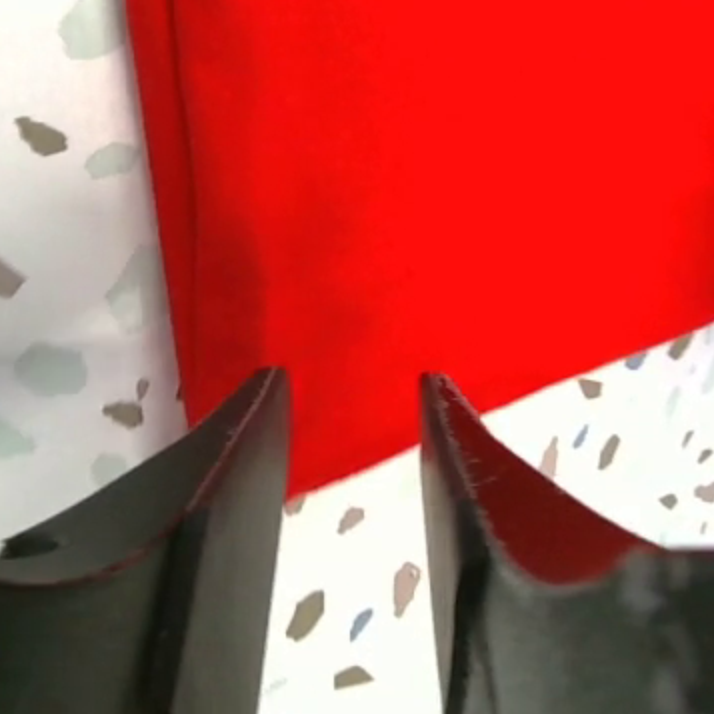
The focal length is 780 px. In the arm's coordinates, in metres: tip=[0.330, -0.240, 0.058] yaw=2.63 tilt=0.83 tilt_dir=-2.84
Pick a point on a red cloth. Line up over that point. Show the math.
Red cloth: pixel (455, 19)
Spot straight below the gripper: (241, 318)
Error right in the picture ≈ 0.064 m
Error up in the picture ≈ 0.068 m
Picture right, in the arm's axes = (cos(yaw), sin(yaw)) = (cos(2.63), sin(2.63)) = (-0.872, 0.490)
Picture up, in the arm's axes = (-sin(yaw), cos(yaw)) = (-0.490, -0.872)
Move = error right × picture right + error up × picture up = 0.064 × (-0.872, 0.490) + 0.068 × (-0.490, -0.872) = (-0.089, -0.028) m
Goal = tip + move = (0.330, -0.240) + (-0.089, -0.028) = (0.241, -0.268) m
Distance to move = √((-0.089)² + (-0.028)²) = 0.093 m
Lined up to begin with (within 0.02 m)? 0.093 ≥ 0.02, so no
